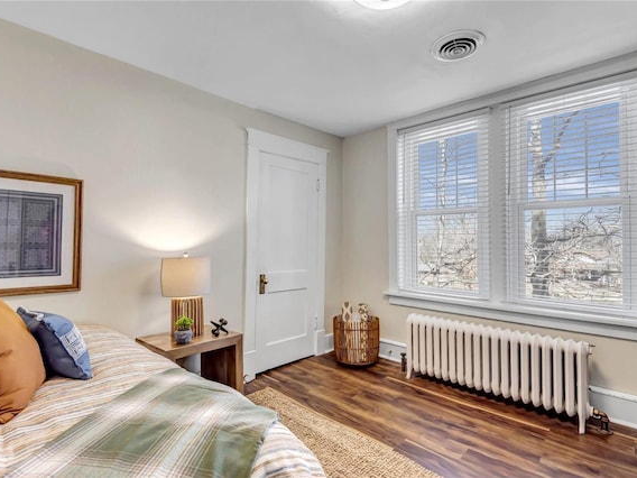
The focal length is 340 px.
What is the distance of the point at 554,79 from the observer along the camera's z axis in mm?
2462

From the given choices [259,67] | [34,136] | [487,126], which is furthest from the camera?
[487,126]

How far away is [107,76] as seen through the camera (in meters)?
2.31

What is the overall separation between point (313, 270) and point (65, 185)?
225 centimetres

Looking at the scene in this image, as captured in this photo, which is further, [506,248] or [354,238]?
[354,238]

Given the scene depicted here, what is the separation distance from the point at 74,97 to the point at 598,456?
148 inches

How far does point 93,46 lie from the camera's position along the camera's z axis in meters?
2.19

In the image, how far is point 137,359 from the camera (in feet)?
5.32

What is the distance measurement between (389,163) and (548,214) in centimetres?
152

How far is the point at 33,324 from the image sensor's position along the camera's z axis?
1481mm

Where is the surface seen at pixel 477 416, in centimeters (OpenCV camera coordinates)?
(110, 123, 234)

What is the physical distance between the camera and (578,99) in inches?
95.0

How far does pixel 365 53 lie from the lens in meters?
2.19

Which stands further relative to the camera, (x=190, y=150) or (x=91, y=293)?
(x=190, y=150)

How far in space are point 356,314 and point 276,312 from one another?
84 centimetres

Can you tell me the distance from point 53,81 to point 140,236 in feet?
3.45

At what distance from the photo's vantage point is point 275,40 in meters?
2.07

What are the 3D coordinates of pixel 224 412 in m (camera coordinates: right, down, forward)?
(-0.28, 0.53, 1.05)

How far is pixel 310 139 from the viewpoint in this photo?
3.63 m

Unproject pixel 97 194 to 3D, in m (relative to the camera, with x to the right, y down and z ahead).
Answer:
(-1.44, -0.29, 2.26)

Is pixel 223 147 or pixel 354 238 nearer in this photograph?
pixel 223 147

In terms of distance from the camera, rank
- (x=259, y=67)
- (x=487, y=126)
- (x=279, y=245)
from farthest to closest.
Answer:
(x=279, y=245), (x=487, y=126), (x=259, y=67)

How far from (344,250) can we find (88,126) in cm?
264
